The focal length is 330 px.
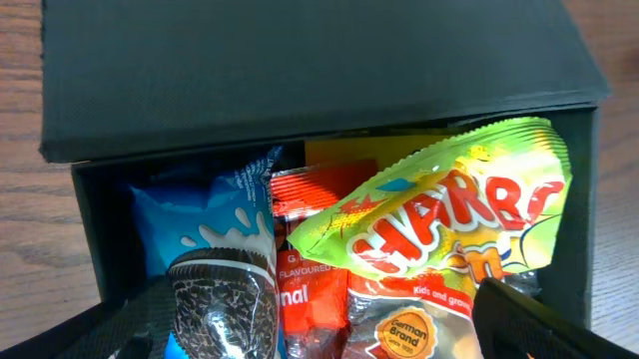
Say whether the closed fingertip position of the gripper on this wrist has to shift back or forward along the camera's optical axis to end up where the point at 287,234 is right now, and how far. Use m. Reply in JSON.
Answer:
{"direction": "forward", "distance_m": 0.055}

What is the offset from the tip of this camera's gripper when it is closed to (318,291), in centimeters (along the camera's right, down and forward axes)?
(-0.1, 1.5, 4.4)

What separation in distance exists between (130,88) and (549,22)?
165 millimetres

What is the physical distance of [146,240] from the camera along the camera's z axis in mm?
101

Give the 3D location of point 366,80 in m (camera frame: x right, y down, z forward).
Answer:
(0.015, -0.034, 0.110)

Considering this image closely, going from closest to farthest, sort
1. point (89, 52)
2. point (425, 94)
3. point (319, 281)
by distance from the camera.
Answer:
point (89, 52)
point (425, 94)
point (319, 281)

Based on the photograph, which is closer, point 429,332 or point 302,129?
point 302,129

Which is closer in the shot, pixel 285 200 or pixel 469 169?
pixel 469 169

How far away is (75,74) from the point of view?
8.8cm

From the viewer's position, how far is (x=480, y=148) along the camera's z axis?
119 mm

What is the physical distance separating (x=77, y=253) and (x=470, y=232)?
0.590 ft

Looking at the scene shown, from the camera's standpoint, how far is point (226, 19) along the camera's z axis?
106 millimetres

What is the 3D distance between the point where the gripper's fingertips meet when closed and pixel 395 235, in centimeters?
3.9

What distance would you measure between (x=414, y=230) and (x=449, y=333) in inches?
1.90

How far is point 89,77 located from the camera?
0.089 metres

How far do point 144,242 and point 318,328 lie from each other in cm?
8.1

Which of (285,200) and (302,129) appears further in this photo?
(285,200)

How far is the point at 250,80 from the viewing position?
0.100m

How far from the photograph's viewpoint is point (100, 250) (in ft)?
0.297

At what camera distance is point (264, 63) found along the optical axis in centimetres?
10.3

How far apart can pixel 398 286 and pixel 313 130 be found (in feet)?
0.270

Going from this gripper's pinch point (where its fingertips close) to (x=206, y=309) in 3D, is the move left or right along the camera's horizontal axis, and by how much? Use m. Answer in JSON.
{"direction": "left", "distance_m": 0.034}

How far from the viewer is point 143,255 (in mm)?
103

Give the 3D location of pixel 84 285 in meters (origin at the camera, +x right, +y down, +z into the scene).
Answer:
(-0.119, 0.053, 0.161)

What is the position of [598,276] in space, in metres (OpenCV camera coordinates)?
(0.234, 0.082, 0.272)

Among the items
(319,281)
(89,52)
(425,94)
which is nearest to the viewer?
(89,52)
